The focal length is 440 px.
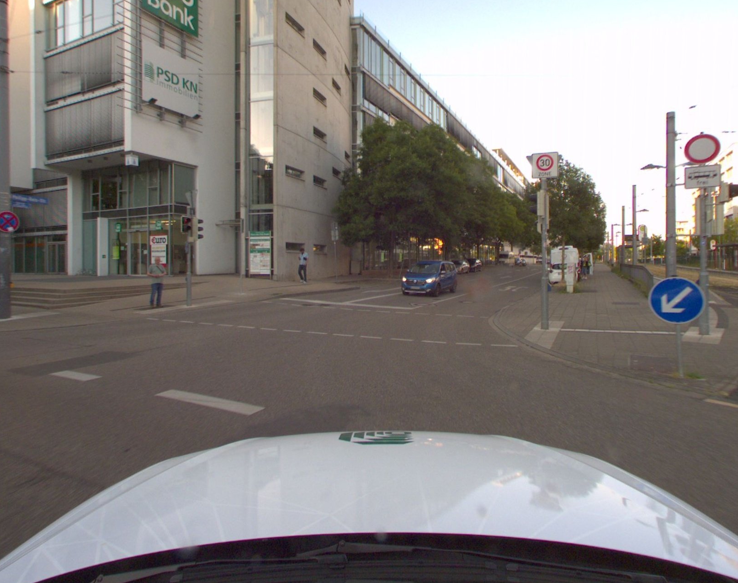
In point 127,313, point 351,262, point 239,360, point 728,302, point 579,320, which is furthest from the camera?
point 351,262

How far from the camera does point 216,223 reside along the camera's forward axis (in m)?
26.8

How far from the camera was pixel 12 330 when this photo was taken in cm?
1124

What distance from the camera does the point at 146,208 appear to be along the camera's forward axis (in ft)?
83.7

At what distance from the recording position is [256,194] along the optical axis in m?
26.1

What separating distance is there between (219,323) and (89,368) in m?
5.05

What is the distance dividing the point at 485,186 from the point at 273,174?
65.2 ft

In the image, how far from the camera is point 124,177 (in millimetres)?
26517

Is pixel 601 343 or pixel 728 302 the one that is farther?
pixel 728 302

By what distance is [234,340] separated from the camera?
947 cm

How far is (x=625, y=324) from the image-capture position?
11.4 metres

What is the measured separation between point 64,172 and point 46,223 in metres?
4.67

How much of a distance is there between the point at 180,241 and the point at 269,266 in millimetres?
11177

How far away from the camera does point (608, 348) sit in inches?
316

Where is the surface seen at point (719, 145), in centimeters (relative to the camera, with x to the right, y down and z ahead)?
(687, -283, 853)

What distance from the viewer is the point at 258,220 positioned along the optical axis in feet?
86.9

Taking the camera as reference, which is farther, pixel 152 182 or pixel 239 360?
pixel 152 182

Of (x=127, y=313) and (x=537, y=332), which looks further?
(x=127, y=313)

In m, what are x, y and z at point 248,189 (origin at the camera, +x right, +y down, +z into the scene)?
(-6.86, -5.74, 24.85)

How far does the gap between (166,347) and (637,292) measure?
21823mm

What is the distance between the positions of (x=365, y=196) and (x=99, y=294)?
49.3 ft

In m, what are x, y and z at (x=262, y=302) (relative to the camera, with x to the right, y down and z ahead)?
(-4.16, 0.41, 17.26)

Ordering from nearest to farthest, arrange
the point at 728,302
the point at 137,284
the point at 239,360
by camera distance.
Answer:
the point at 239,360 < the point at 728,302 < the point at 137,284
